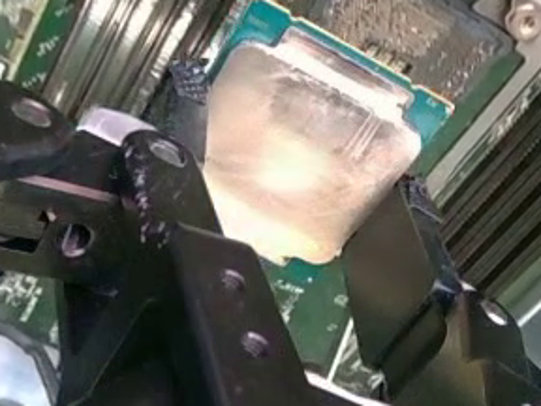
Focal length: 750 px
Which is farther out, the point at (21, 331) or the point at (374, 91)?

point at (21, 331)

Which is farther out, the point at (393, 356) or the point at (310, 346)?

point at (310, 346)

how far away is the point at (393, 356) from the point at (21, 331)
Answer in centimetres. Just the number.

16.0

From this vantage point, how far off is the point at (493, 350), in centimetres? Just the number.

11.1

Report the depth value at the point at (147, 265). Answer in centimetres. Just the number.

9.3

How far does the point at (23, 220) lie from the point of view of this shot, in centimetres? Just the number.

10.1

Please determine how far apart the point at (147, 265) and the point at (310, 346) are. Answer in centimetres. Just the number.

18.1

